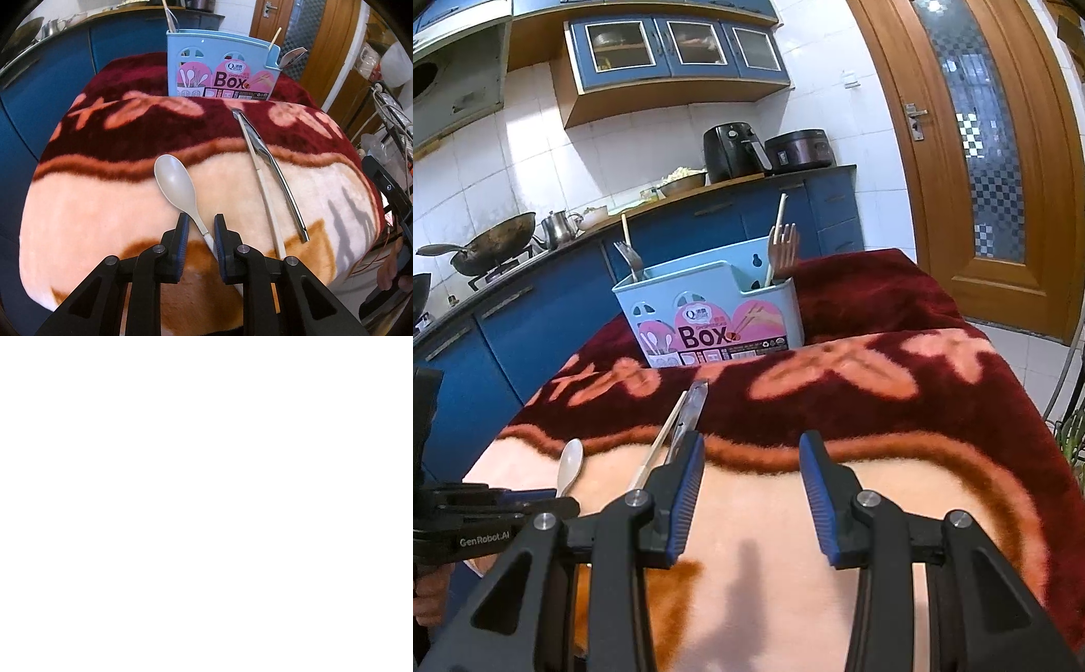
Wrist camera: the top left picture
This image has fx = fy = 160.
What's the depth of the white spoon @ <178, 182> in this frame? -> The white spoon @ <178, 182> sits about 5.3 inches away.
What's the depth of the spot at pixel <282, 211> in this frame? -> The spot at pixel <282, 211> sits about 5.4 inches away.
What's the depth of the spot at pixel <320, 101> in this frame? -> The spot at pixel <320, 101> sits about 42.5 inches away.
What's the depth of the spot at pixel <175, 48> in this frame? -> The spot at pixel <175, 48> sits about 6.4 inches away.
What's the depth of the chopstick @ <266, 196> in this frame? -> The chopstick @ <266, 196> sits about 5.5 inches away.
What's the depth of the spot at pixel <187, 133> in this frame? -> The spot at pixel <187, 133> sits about 7.0 inches away.
